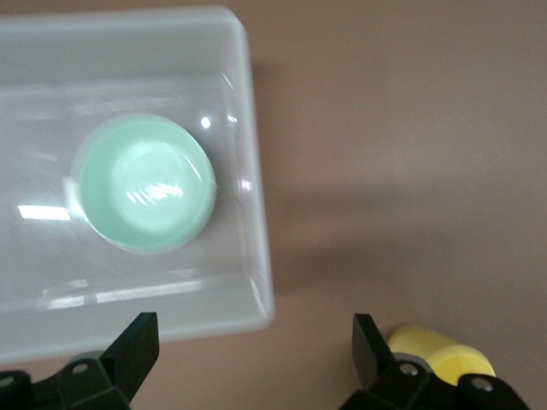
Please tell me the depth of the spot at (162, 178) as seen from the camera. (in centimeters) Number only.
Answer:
33.5
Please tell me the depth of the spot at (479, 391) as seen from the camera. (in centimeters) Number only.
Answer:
9.3
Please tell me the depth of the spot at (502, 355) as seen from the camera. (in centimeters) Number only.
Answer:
38.1
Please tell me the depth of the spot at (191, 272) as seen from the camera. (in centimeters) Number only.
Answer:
34.1
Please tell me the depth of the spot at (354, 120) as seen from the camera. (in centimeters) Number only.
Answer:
35.8
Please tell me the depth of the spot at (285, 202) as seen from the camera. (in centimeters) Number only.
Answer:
35.0
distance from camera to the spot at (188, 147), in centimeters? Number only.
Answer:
32.9
